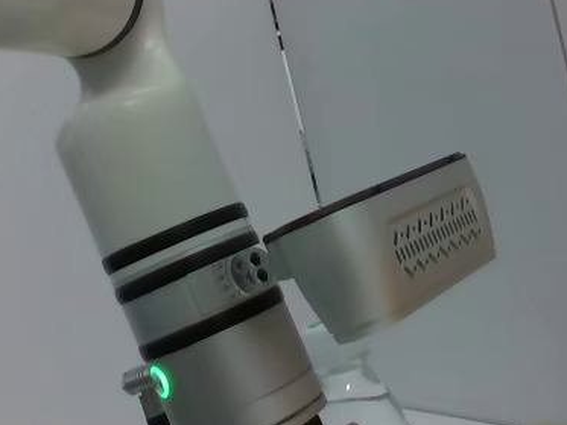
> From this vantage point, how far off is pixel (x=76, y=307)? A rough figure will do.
93 cm
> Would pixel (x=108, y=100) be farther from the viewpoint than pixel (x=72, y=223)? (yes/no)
No
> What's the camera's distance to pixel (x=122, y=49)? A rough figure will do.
36 cm
